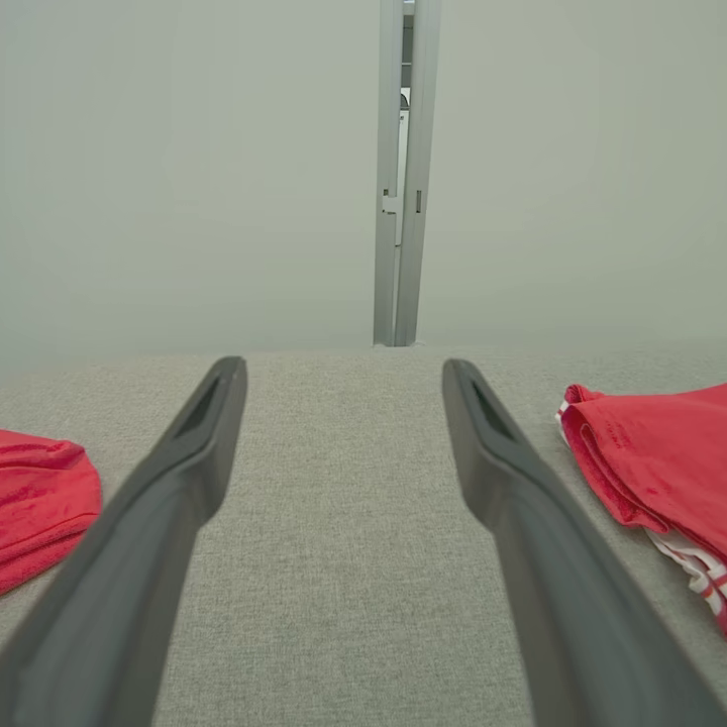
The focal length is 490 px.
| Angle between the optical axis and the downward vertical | 59° |
